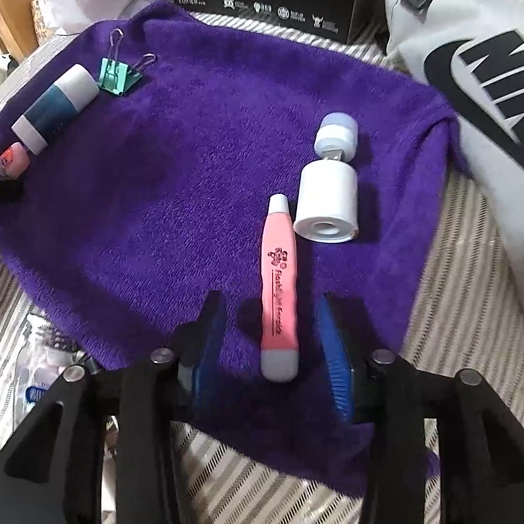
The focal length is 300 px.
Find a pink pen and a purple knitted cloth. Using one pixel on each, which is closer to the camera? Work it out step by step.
Pink pen: pixel (278, 245), depth: about 13.6 cm
Purple knitted cloth: pixel (141, 212), depth: about 15.8 cm
Comparison: 13.6 < 15.8
Closer: pink pen
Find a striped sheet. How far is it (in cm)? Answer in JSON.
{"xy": [466, 306], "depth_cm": 13.7}
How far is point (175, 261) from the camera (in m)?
0.146
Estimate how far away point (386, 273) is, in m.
0.121
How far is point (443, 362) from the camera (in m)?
0.125
